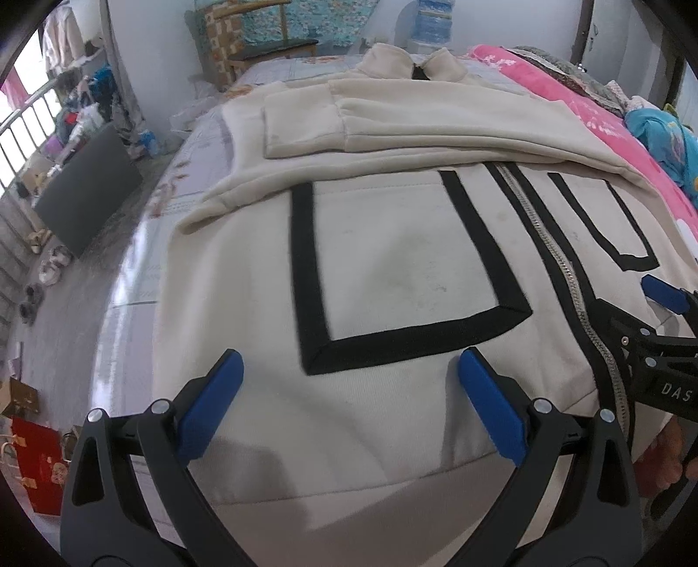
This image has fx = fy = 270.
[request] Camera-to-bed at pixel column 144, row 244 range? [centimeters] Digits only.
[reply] 15.7
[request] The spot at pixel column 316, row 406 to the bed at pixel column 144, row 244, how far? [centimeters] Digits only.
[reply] 17.1
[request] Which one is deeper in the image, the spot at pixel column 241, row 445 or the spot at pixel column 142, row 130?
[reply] spot at pixel column 142, row 130
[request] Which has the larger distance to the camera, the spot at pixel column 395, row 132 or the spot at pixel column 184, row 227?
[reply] spot at pixel column 395, row 132
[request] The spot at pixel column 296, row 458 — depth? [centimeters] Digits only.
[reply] 8.8
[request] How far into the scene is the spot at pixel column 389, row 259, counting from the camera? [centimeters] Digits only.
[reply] 13.8
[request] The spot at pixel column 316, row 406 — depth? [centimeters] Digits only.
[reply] 10.1
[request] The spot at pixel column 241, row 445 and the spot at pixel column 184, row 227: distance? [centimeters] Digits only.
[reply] 13.5
